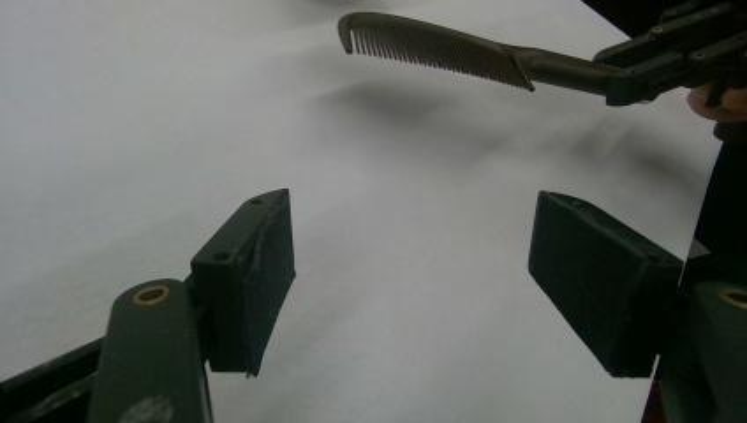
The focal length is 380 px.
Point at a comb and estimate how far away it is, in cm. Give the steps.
Pixel: (393, 37)
Endpoints: (475, 75), (483, 39)
Apparent span = √((483 − 475)² + (75 − 39)²) = 37 px
Actual span ≈ 2.0 cm
Distance = focal length × actual span / apparent span = 380 × 2.0 / 37 = 20.5 cm
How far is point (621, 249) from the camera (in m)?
0.08
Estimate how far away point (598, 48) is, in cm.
42.9
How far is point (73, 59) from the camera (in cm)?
18.0
